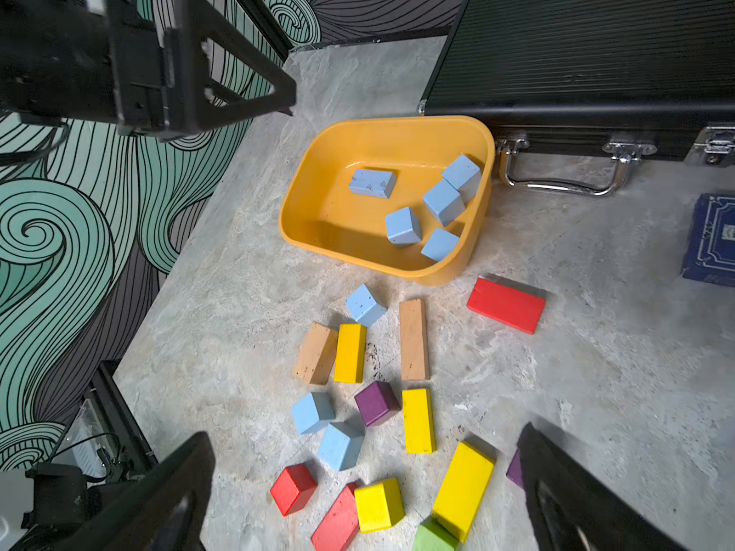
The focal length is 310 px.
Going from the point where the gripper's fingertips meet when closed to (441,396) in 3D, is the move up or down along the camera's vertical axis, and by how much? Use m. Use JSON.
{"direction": "down", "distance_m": 0.058}

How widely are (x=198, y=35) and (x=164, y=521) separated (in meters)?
0.19

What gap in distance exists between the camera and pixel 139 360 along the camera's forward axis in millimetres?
551

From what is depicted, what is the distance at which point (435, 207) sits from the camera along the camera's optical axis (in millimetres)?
327

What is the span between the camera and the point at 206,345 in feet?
1.57

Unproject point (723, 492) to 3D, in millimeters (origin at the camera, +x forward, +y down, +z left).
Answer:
(203, 128, -225)

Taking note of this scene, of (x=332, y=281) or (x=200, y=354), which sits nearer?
(x=332, y=281)

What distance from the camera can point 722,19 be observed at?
0.23 meters

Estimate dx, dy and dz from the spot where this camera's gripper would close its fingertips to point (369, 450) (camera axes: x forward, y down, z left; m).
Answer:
(0.217, 0.114, -0.004)

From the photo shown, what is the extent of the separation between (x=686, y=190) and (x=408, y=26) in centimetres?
45.1

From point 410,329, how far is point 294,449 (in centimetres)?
18.7

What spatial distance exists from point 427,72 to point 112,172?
1.836ft

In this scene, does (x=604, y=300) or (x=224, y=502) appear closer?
(x=604, y=300)

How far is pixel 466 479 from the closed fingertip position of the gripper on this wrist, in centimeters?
20.7

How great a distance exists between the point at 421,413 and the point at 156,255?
0.62 m

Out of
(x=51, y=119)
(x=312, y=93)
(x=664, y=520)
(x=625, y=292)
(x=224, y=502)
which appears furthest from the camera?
(x=312, y=93)

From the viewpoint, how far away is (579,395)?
0.825ft

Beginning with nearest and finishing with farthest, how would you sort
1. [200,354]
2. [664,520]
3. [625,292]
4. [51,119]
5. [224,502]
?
1. [51,119]
2. [664,520]
3. [625,292]
4. [224,502]
5. [200,354]

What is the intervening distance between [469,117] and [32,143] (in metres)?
0.63

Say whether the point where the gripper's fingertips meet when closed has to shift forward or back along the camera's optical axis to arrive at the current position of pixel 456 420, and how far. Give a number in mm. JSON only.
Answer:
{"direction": "forward", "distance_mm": 189}

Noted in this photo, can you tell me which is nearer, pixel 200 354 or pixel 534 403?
pixel 534 403

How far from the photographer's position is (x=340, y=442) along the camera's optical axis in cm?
29.8

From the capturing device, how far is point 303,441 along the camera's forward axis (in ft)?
1.15

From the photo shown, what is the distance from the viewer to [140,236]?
1.962ft

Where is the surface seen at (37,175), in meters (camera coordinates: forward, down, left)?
(0.469, -0.147, 0.520)

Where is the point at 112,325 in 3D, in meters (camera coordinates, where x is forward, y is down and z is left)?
(0.606, 0.094, 0.512)

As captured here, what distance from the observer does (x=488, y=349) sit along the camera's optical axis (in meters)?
0.29
